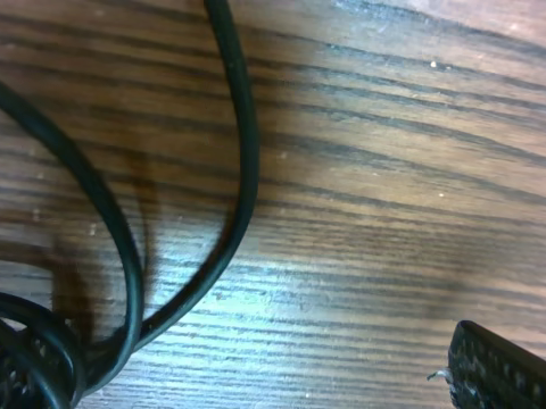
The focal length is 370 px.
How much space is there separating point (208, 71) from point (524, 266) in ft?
0.330

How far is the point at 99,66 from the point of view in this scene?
0.075 metres

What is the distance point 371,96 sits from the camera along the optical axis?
3.24 inches

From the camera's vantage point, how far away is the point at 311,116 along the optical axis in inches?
3.25

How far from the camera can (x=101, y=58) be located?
74mm

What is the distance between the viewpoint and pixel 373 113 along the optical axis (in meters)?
0.084

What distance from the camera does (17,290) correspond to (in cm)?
9.2

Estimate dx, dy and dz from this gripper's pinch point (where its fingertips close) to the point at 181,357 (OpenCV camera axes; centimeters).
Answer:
(-2.6, 0.9, 1.0)

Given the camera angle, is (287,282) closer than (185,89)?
No

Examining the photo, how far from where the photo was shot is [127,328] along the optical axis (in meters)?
0.091

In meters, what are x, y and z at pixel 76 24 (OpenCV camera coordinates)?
(-0.039, -0.035, 0.072)

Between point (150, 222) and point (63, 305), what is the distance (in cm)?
3.3

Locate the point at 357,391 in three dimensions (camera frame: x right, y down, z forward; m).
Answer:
(0.027, 0.059, 0.116)

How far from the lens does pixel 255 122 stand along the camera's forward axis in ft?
0.265

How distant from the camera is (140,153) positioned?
0.082 metres

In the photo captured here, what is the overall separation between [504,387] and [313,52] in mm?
81

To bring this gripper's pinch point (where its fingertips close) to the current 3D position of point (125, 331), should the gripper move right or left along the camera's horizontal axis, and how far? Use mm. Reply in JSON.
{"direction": "left", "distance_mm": 36}

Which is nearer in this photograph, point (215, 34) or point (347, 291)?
point (215, 34)

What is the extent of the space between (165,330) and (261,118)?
0.060 meters

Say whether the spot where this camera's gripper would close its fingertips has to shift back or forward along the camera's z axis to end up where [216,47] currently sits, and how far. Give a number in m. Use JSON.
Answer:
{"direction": "back", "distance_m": 0.019}

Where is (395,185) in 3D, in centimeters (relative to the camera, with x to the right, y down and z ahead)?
(3.0, -0.5, 9.1)

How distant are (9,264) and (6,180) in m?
0.022

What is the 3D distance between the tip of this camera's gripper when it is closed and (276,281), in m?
0.014

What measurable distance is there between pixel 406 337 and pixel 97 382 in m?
0.087
